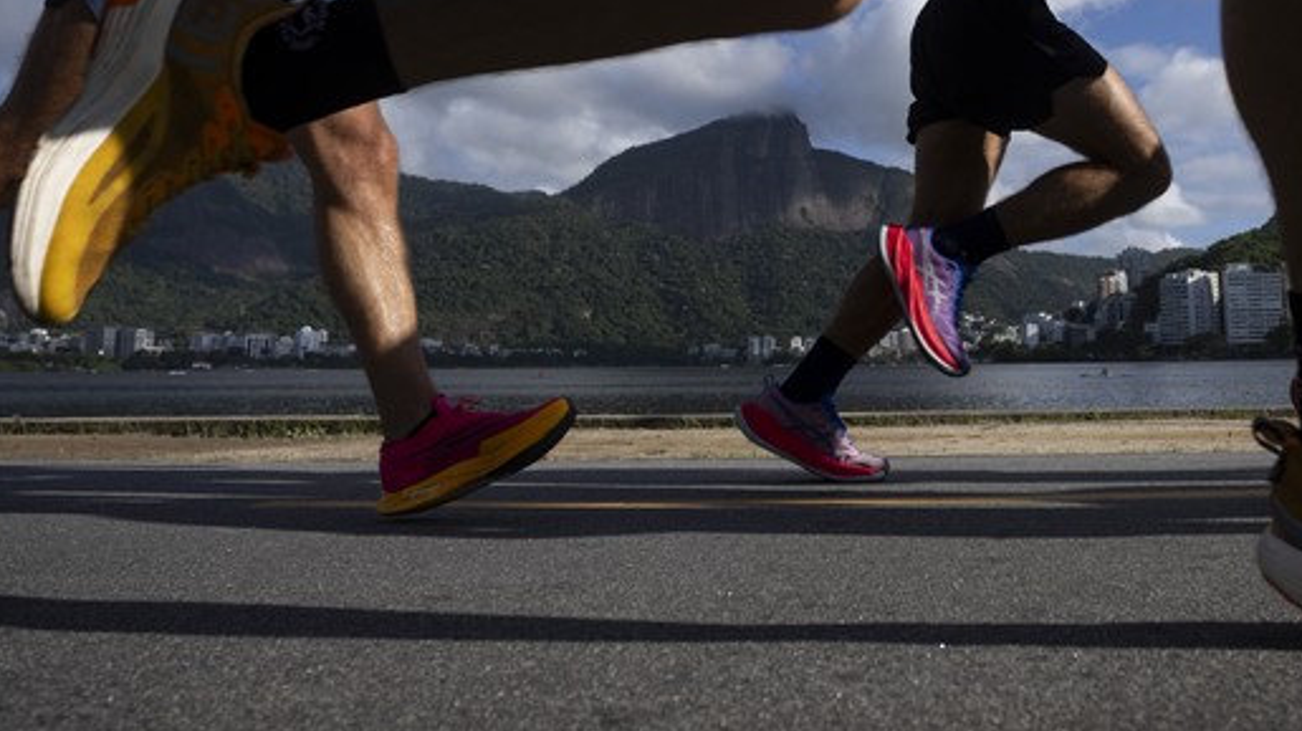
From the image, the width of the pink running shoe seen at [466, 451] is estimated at 0.1 metres.
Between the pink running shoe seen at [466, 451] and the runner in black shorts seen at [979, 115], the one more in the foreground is the pink running shoe.
